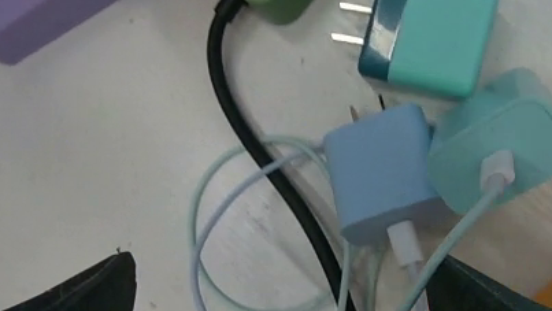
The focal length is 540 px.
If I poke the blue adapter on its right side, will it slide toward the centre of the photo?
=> yes
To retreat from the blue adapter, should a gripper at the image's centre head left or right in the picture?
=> left
